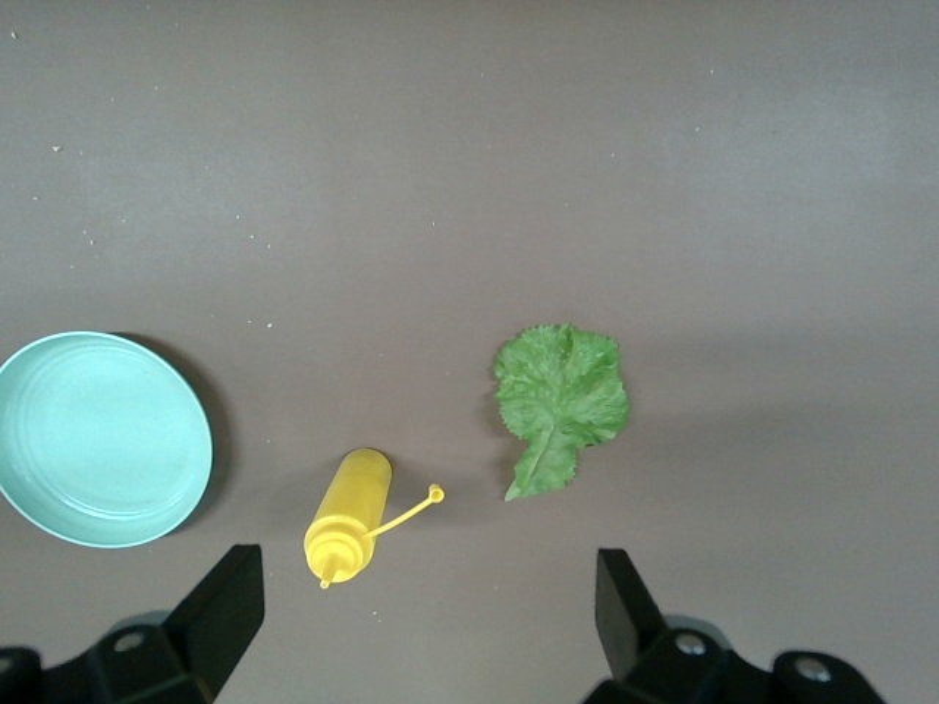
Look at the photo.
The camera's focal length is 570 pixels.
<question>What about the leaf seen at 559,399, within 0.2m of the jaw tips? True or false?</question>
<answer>False.</answer>
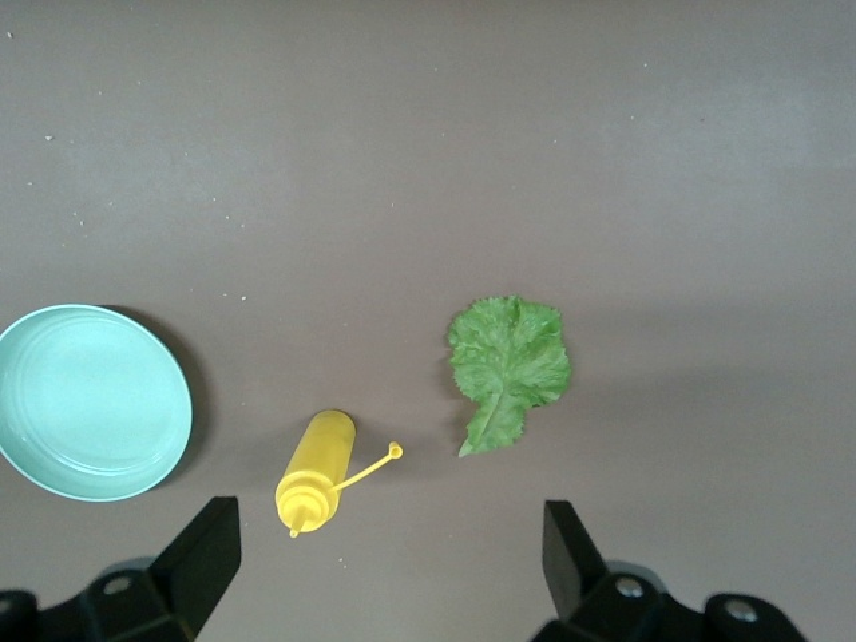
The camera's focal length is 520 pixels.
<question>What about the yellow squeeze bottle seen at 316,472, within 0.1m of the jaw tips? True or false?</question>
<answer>False.</answer>
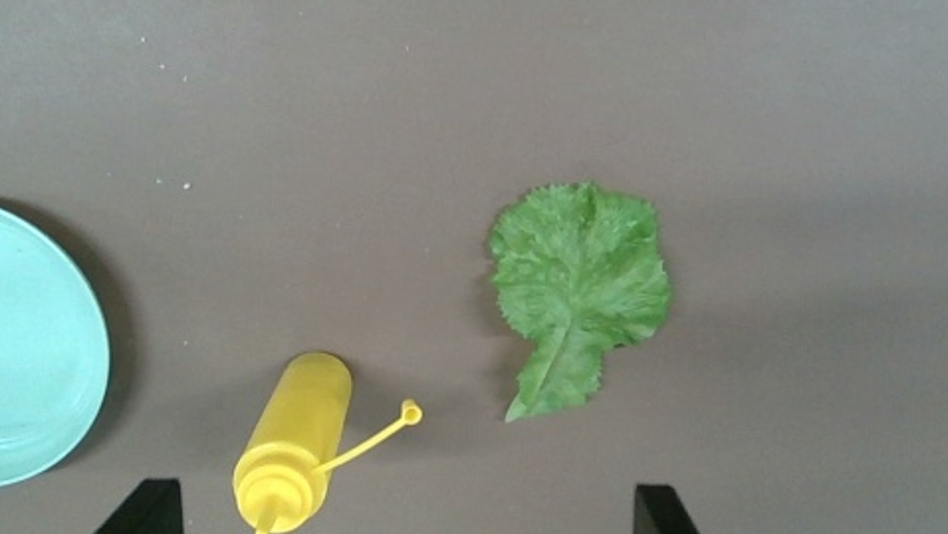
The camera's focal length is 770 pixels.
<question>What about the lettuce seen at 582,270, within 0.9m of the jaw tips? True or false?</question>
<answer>True.</answer>
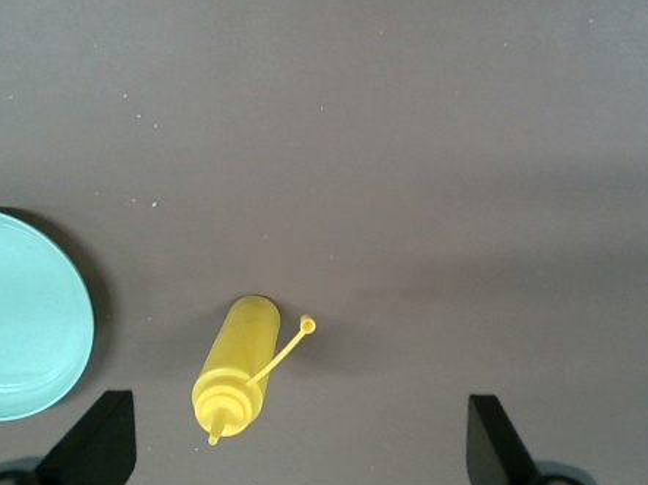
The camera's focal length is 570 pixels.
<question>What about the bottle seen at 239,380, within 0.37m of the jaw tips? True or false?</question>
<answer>True.</answer>
